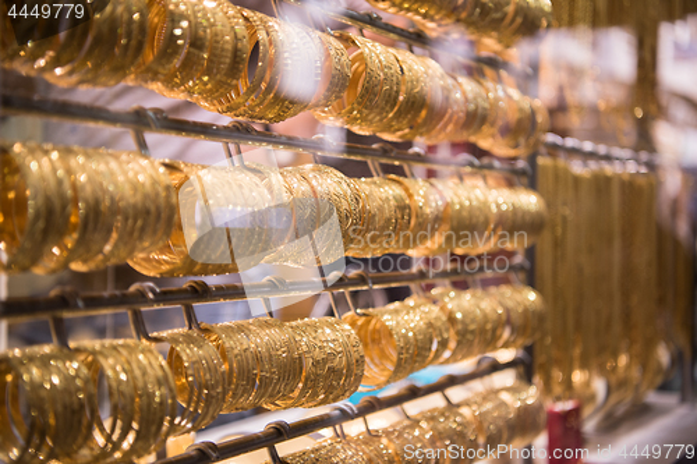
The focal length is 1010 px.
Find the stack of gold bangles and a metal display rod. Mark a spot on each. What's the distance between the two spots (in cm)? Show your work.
Stack of gold bangles: pixel (443, 329), depth ≈ 114.2 cm
Metal display rod: pixel (326, 418), depth ≈ 105.8 cm
Difference across the image ≈ 15.6 cm
Depth difference = 114.2 - 105.8 = 8.4 cm
Total distance = sqrt(difference across the image^2 + depth difference^2) = sqrt(15.6^2 + 8.4^2) = 17.7 cm
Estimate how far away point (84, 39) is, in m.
0.835
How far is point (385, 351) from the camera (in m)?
1.097
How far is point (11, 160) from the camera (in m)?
0.808
